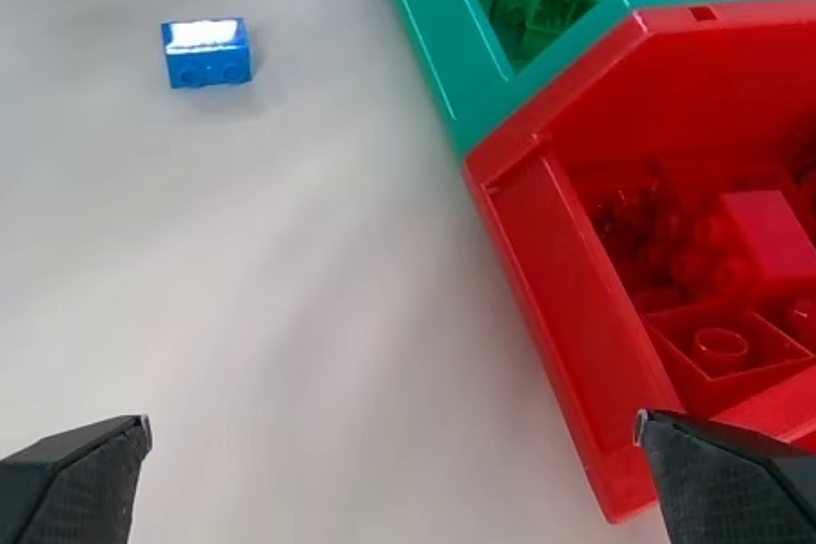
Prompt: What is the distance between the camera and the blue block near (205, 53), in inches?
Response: 10.9 in

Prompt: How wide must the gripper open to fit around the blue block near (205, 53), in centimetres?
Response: 3.2 cm

